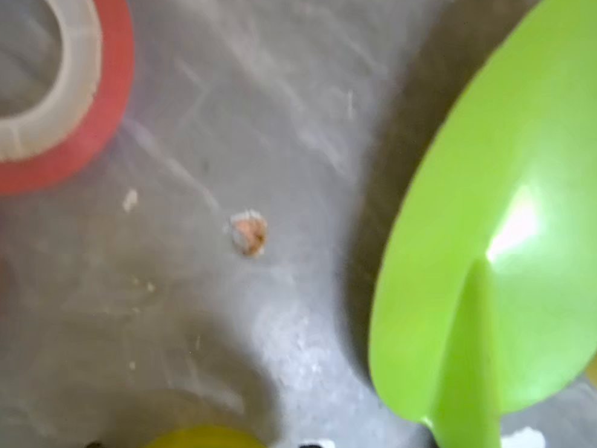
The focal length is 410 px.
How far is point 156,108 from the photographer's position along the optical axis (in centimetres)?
8.5

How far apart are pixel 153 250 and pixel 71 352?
0.029 m

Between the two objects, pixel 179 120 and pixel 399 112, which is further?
pixel 399 112

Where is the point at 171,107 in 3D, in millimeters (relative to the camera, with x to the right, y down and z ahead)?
(-28, -24, 86)

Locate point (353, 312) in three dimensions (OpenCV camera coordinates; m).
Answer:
(0.013, 0.022, 0.111)

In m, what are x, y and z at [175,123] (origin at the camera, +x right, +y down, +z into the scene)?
(-0.027, -0.021, 0.087)

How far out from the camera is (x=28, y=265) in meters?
0.076

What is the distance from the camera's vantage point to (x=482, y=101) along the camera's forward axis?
10.1cm

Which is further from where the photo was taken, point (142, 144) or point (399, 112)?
point (399, 112)

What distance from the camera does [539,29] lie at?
101mm

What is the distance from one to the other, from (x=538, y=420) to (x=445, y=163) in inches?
3.48

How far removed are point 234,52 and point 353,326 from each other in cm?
7.0

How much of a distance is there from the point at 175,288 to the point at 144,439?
37mm

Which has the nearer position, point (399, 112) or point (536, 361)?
point (399, 112)

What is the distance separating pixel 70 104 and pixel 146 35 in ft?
0.073

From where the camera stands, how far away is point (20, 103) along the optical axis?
72 mm

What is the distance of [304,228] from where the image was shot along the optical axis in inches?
4.05

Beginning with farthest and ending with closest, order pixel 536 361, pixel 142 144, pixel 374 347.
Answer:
pixel 536 361, pixel 374 347, pixel 142 144

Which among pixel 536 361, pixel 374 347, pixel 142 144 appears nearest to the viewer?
pixel 142 144

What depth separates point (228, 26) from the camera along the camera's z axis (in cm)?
9.0

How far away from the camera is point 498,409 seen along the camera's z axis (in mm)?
124

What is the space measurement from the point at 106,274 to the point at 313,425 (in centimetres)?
6.7

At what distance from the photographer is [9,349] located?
0.251 feet
